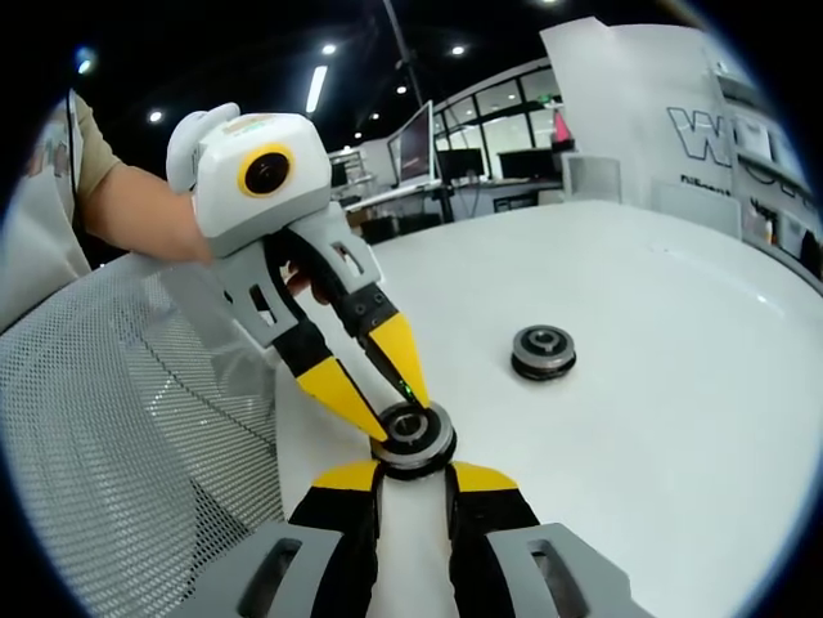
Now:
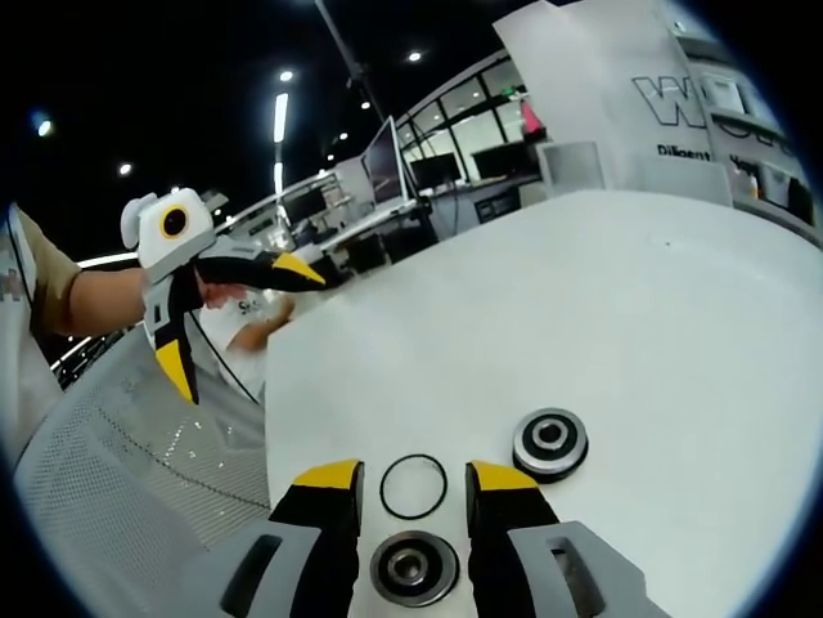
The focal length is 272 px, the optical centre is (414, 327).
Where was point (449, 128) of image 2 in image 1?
[480, 124]
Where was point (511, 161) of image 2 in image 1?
[535, 166]
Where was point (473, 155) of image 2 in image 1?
[500, 154]
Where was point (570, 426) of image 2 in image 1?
[561, 337]
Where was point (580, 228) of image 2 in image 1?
[588, 227]
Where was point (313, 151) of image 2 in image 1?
[347, 124]
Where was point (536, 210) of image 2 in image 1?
[552, 209]
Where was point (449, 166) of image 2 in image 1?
[474, 161]
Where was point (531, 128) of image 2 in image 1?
[560, 137]
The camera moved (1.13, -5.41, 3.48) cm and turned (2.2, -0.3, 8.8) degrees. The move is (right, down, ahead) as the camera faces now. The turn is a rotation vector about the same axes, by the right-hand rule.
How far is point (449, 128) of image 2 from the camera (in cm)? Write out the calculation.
Match in image 1: (480, 124)
Lens distortion: too large to triangulate
Estimated depth ≈ 300.6 cm
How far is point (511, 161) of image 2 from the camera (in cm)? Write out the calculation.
Match in image 1: (535, 166)
Lens distortion: too large to triangulate
Estimated depth ≈ 231.6 cm
